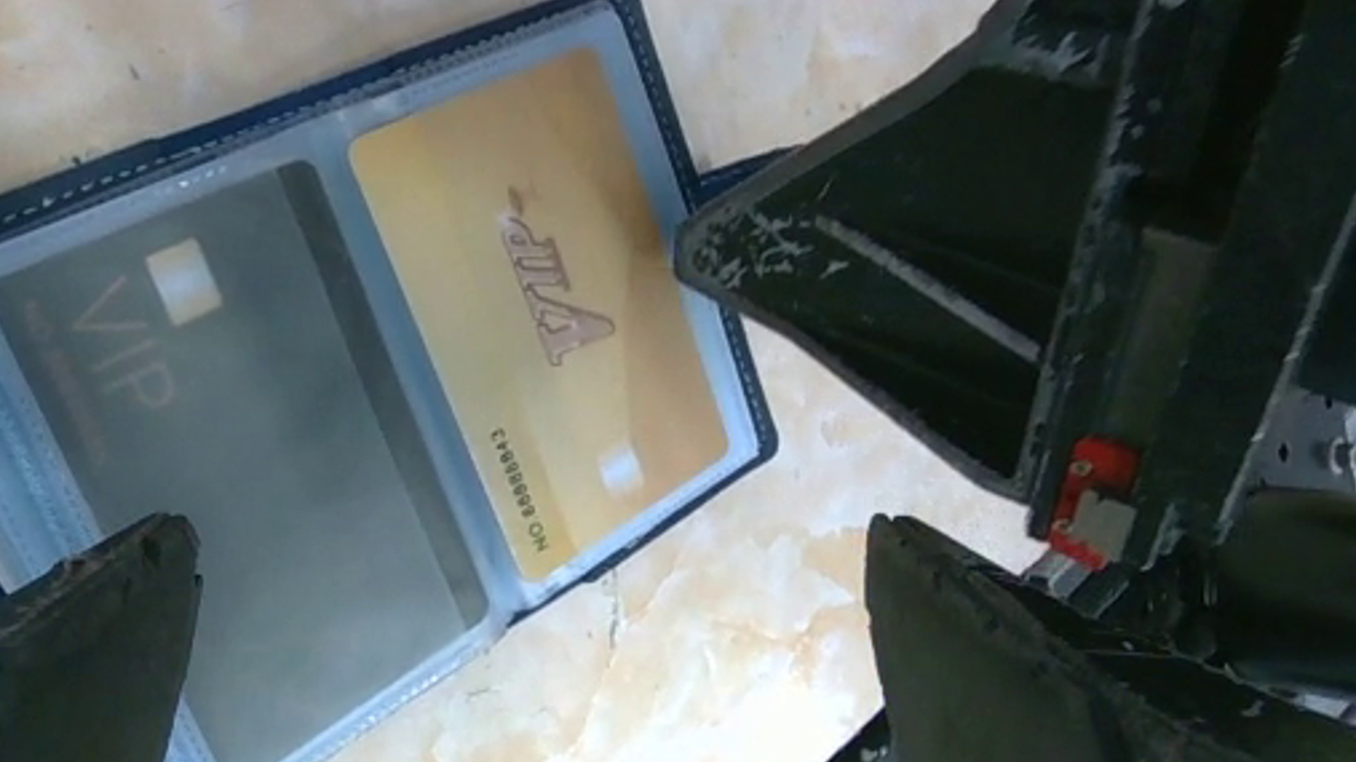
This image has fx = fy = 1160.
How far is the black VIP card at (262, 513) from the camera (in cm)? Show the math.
True size ≈ 8.4 cm
Endpoints: (145, 221), (344, 715)
Apparent size = sqrt((344 - 145)^2 + (715 - 221)^2) = 533 px
Distance = focal length * true size / apparent size = 1160 * 8.4 / 533 = 18.3 cm
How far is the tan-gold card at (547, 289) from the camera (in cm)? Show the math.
True size ≈ 8.5 cm
Endpoints: (468, 94), (639, 515)
Apparent size = sqrt((639 - 468)^2 + (515 - 94)^2) = 454 px
Distance = focal length * true size / apparent size = 1160 * 8.5 / 454 = 21.7 cm
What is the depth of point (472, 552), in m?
0.20
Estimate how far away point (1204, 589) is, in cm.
34.8
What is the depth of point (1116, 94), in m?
0.13
